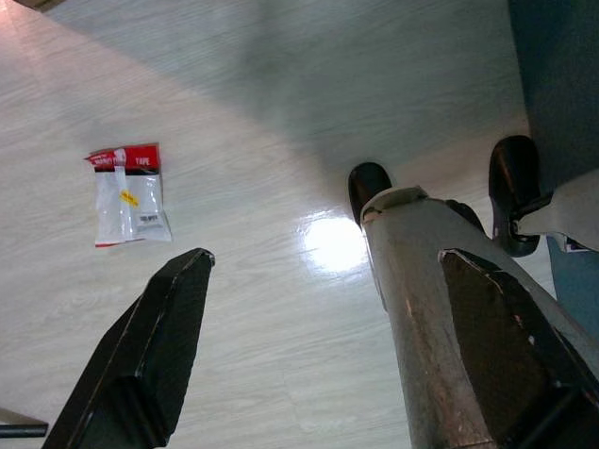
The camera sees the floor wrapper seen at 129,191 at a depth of 63.3 cm.
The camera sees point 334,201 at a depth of 62.8 cm.
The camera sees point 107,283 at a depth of 68.9 cm.
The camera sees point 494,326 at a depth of 8.1 cm.
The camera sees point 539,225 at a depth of 48.0 cm.
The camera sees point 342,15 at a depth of 54.5 cm.
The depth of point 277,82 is 57.7 cm.
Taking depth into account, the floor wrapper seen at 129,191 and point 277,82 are 29.9 cm apart.
